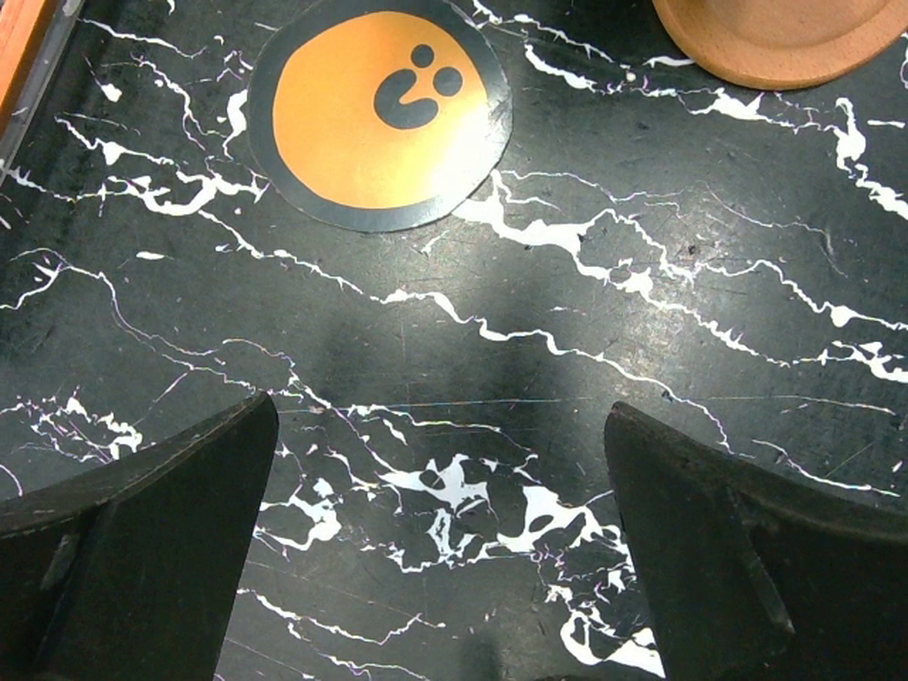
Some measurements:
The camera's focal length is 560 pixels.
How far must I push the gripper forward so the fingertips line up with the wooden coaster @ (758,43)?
4.1 inches

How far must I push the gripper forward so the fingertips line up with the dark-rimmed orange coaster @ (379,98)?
4.2 inches

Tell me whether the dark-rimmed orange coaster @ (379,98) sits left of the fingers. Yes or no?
yes

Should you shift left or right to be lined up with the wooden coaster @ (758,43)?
right

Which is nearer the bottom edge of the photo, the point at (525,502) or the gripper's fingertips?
the point at (525,502)

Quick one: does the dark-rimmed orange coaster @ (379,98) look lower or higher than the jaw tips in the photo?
higher

